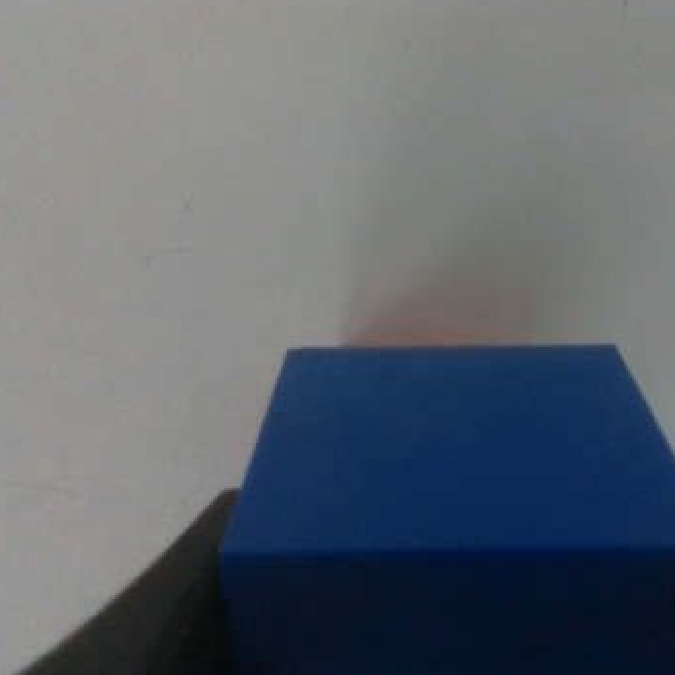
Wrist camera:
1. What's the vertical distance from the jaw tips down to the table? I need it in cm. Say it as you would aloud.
Fifteen centimetres
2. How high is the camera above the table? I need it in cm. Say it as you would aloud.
Twenty-seven centimetres
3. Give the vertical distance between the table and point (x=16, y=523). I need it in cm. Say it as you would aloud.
Zero centimetres
